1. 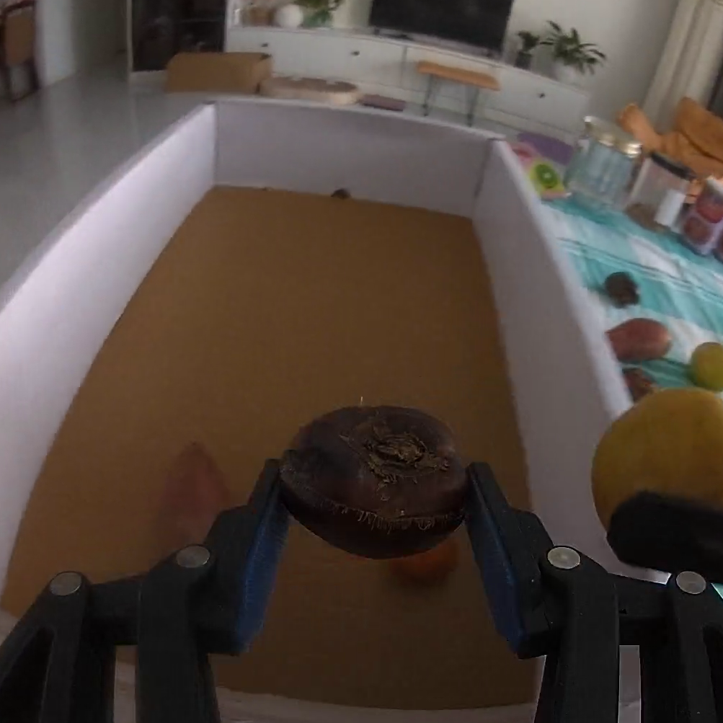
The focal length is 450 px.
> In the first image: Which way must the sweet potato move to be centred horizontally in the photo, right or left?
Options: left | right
left
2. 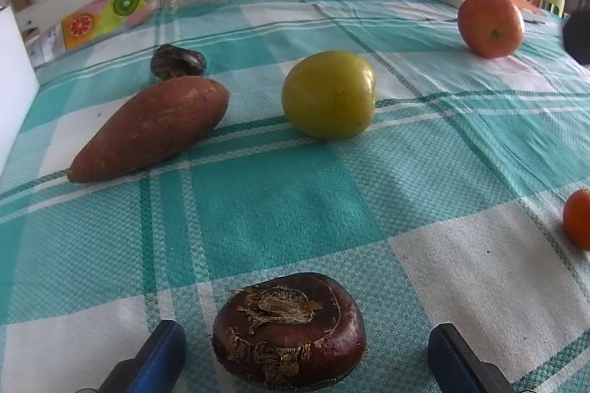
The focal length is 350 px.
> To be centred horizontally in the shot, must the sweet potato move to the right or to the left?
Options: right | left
right
